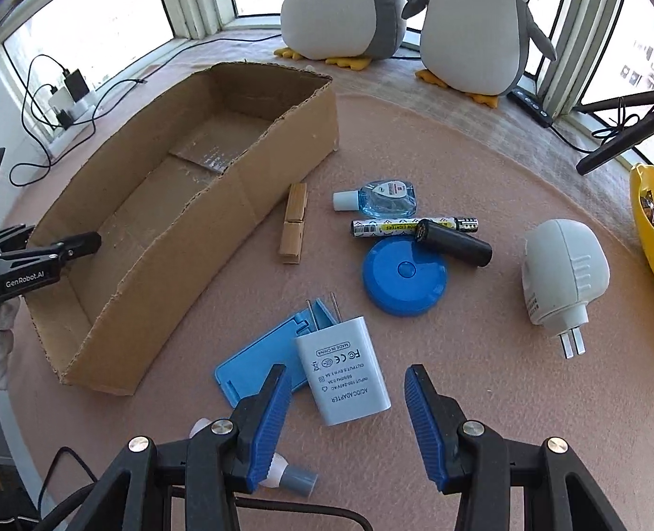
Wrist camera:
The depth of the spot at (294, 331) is 163mm.
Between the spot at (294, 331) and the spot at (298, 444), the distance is 64mm.
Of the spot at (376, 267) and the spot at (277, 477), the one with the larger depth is the spot at (376, 267).
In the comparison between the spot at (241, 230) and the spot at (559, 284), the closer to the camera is the spot at (559, 284).
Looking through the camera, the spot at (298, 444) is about 136mm away.
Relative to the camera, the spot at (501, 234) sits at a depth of 184mm.
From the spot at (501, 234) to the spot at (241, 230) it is 180mm.
